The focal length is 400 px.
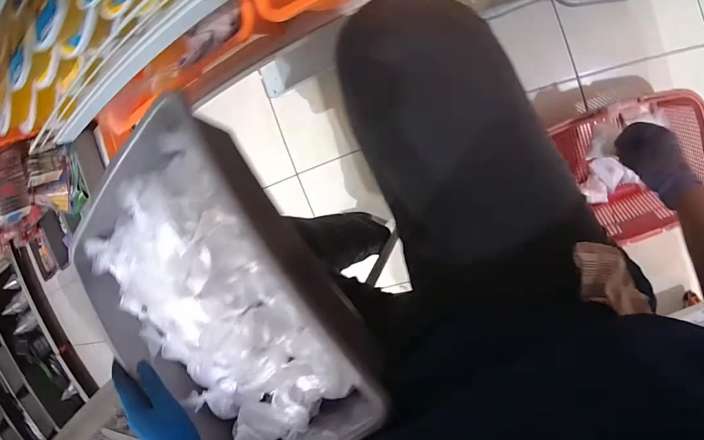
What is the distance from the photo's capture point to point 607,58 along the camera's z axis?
73.3 cm

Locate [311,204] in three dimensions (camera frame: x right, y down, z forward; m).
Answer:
(-0.114, -0.043, 1.122)

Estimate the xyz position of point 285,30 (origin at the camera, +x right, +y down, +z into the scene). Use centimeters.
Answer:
(-10.5, -25.3, 50.2)

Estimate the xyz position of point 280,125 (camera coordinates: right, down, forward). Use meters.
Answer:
(-0.208, -0.253, 1.076)

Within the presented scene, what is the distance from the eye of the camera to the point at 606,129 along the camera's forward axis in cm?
54.6

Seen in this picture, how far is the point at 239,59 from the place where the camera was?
1.672 ft

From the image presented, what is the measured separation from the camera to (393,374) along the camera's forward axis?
0.456 meters

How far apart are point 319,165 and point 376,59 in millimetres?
717

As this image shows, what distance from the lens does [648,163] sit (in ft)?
1.460

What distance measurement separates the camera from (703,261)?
35.4 centimetres

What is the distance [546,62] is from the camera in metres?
0.788

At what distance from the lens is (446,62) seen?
335 millimetres

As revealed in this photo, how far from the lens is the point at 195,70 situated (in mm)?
451
